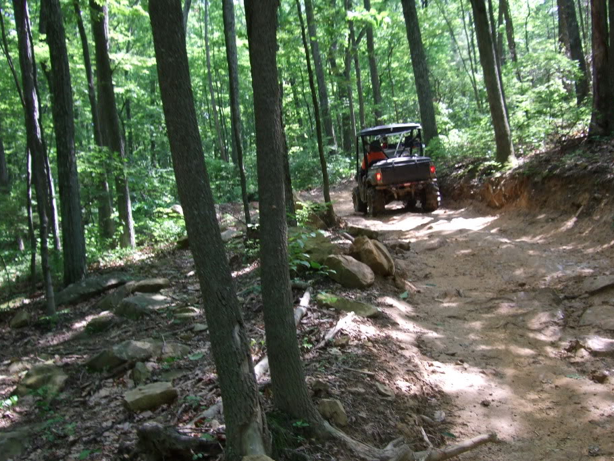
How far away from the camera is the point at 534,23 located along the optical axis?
3431 cm

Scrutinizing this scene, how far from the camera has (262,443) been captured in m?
2.95

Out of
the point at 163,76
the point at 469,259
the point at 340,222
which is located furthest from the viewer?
the point at 340,222

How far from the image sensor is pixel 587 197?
8945 millimetres

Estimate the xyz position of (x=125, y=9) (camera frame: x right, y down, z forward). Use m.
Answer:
(-4.30, -5.23, 11.34)

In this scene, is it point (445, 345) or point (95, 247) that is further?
point (95, 247)

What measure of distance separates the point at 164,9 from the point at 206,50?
23.9 m

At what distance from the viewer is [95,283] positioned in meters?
9.32

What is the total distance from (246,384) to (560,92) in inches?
551

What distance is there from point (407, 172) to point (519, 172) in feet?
9.26

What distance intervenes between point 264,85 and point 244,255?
227 inches

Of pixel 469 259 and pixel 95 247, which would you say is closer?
pixel 469 259

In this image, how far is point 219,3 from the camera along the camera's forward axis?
26974 millimetres

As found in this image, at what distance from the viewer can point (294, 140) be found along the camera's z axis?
96.5ft

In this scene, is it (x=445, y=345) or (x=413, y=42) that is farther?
(x=413, y=42)

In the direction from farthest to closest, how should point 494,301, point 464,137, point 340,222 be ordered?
point 464,137 → point 340,222 → point 494,301

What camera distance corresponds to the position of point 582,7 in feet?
79.4

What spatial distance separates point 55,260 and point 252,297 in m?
6.54

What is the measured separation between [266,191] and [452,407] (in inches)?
106

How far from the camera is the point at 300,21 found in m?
9.22

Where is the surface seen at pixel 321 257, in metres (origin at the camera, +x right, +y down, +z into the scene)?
(0.21, 0.39, 7.02)

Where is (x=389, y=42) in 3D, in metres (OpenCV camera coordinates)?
(4.75, -10.86, 28.05)

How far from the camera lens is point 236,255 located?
29.8ft
